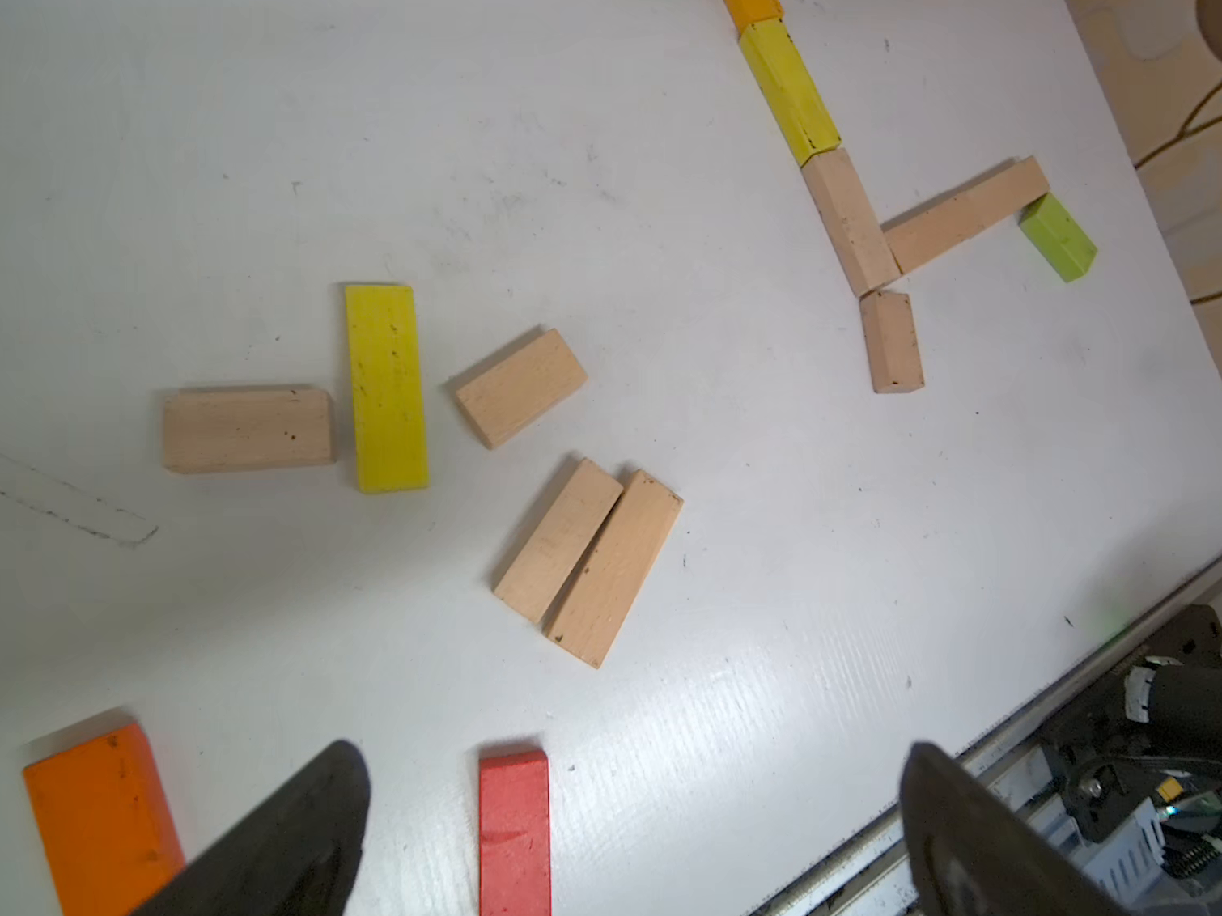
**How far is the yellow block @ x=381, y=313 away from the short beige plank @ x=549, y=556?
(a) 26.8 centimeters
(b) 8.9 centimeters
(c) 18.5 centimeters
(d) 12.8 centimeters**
d

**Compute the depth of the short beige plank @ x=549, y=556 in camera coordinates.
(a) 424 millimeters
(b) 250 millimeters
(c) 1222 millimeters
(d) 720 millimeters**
b

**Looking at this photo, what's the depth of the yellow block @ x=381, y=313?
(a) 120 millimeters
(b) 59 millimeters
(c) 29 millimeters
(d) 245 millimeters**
d

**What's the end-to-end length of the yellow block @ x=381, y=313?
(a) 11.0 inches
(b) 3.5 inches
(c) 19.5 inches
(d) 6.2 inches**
b

